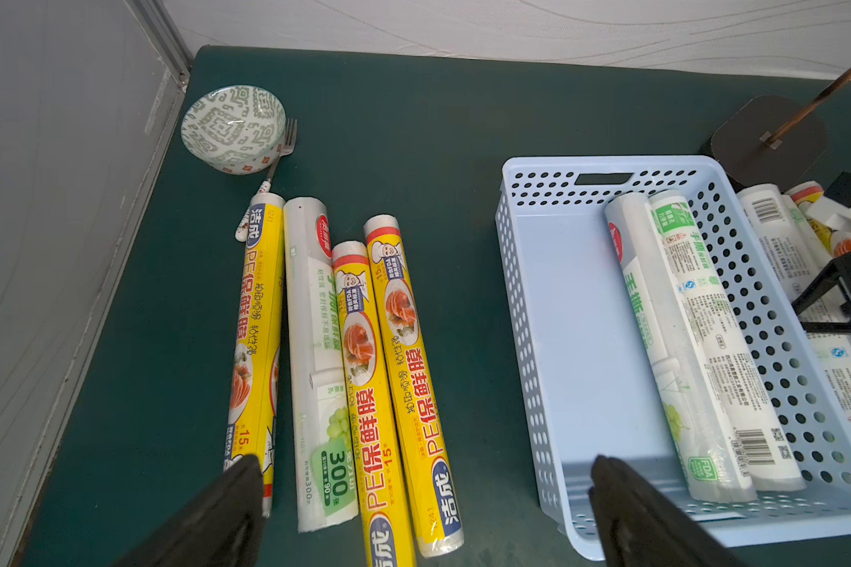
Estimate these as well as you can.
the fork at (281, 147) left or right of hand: left
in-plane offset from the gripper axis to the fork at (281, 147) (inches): left: 7.4 and up: 1.6
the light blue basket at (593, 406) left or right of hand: right
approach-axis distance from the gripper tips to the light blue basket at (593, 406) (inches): 7.6
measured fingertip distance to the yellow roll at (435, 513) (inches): 8.5
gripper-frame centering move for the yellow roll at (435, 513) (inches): right: 0.1 and down: 7.5
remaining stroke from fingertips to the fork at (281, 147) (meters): 0.386
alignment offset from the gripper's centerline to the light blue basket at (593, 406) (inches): right: 6.4 and down: 6.7
